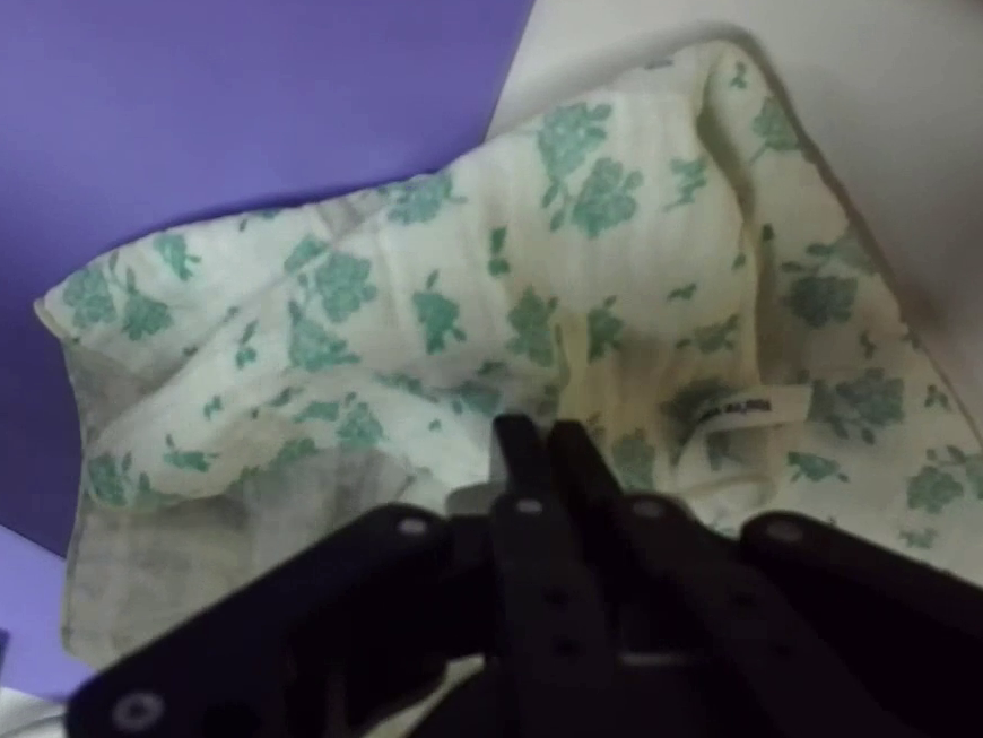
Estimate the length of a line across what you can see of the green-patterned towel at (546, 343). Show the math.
Real size ≈ 19.6 cm
Edges: (71, 373), (903, 322)
Apparent size = √((903 - 71)² + (373 - 322)²) = 834 px
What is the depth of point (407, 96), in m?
0.181
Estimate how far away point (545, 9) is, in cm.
17.2
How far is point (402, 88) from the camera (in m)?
0.180
